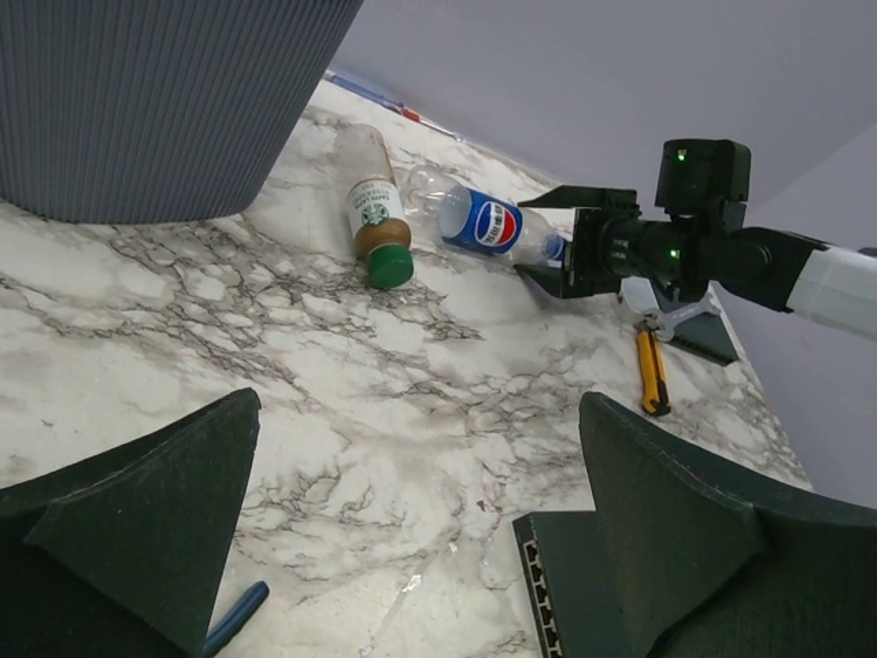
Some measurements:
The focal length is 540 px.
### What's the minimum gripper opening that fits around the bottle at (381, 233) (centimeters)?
5.1 centimeters

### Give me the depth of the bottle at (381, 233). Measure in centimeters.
46.9 centimeters

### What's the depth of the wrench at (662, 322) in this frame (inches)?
27.4 inches

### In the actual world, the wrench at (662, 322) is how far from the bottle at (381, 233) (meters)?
0.413 meters

